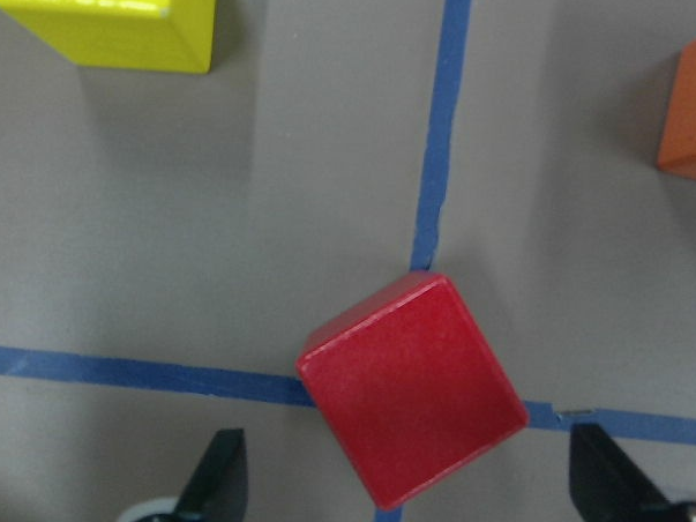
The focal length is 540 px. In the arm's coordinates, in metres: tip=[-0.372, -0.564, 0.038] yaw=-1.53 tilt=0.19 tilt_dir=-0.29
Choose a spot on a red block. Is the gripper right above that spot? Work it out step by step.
Red block: at (411, 389)
Where the gripper would land: (403, 438)
Error right in the picture ≈ 0.001 m
Error up in the picture ≈ 0.017 m
Picture right, in the arm's axes = (cos(yaw), sin(yaw)) = (cos(-1.53), sin(-1.53)) = (0.041, -0.999)
Picture up, in the arm's axes = (-sin(yaw), cos(yaw)) = (0.999, 0.041)
Move = error right × picture right + error up × picture up = 0.001 × (0.041, -0.999) + 0.017 × (0.999, 0.041) = (0.017, 0.000) m
New position = tip + move = (-0.372, -0.564) + (0.017, 0.000) = (-0.355, -0.564) m
Distance to move = √(0.017² + 0.000²) = 0.017 m
Lined up (within 0.02 m)? 0.017 < 0.02, so yes
